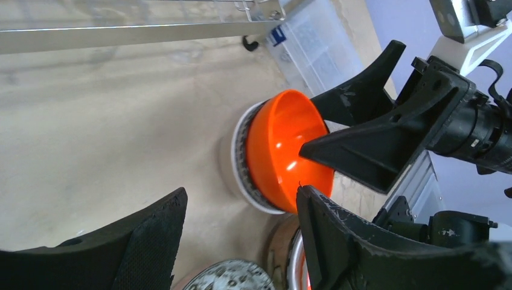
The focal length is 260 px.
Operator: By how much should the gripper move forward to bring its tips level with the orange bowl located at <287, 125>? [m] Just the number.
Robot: 0.112
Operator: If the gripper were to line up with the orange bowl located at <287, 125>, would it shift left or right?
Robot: right
